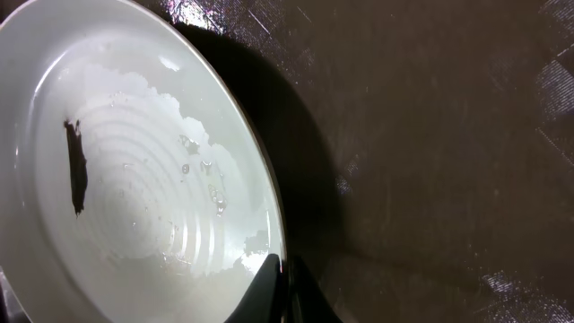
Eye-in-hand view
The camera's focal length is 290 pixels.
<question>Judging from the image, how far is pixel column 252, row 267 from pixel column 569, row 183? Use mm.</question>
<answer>101 millimeters</answer>
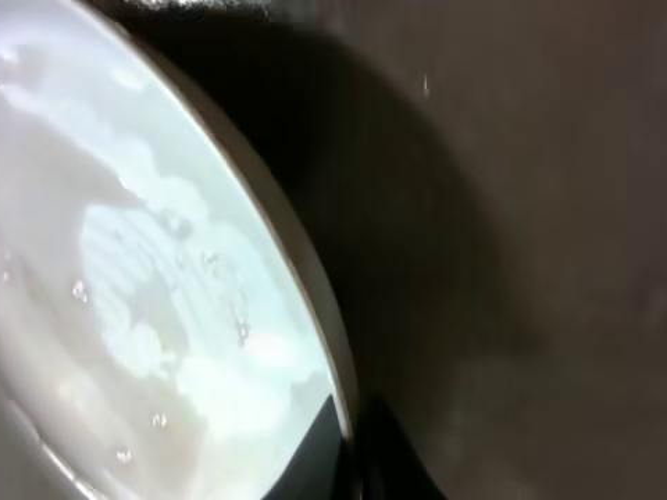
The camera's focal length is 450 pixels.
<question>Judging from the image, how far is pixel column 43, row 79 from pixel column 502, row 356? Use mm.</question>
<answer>133 millimeters</answer>
